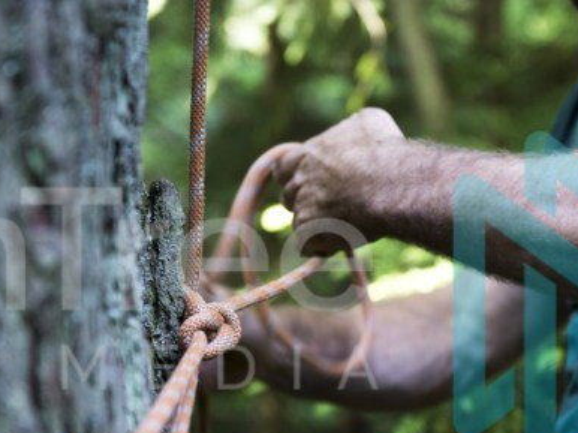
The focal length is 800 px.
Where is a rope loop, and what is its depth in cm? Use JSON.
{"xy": [210, 324], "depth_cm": 61.4}
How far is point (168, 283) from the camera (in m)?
0.604
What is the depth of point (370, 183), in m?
0.739
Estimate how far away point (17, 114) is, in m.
0.424
